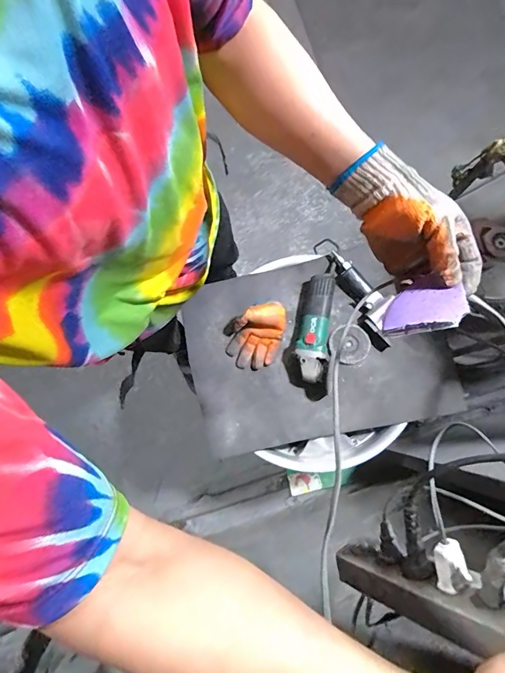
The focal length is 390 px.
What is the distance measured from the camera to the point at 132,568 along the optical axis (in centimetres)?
23.1

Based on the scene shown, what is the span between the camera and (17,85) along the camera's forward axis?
19.5 cm

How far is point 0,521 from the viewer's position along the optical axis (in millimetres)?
188

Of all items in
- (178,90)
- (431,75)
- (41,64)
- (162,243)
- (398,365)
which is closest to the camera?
(41,64)

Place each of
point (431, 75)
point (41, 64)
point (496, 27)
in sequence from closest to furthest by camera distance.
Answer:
point (41, 64) < point (496, 27) < point (431, 75)

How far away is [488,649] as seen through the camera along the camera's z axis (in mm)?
329

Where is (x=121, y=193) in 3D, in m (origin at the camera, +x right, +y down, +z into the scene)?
(-0.101, -0.110, 0.300)

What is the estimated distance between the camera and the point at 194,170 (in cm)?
38.8

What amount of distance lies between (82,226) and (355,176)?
10.59 inches

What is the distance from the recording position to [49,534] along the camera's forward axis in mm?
202

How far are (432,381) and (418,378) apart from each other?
0.03 meters

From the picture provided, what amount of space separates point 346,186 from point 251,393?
0.56 metres

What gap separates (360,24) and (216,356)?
1801 millimetres

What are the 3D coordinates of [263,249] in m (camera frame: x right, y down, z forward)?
(0.039, -0.308, 1.371)

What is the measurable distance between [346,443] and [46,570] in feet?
2.58

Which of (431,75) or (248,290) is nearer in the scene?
(248,290)

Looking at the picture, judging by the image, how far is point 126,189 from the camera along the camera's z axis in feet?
0.99

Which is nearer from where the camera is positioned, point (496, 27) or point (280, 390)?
point (280, 390)

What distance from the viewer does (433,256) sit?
1.241 ft

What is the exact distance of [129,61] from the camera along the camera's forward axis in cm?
24.5

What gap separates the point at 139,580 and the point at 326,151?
39.4 cm

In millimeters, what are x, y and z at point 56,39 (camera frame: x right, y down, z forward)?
(-103, -156, 204)
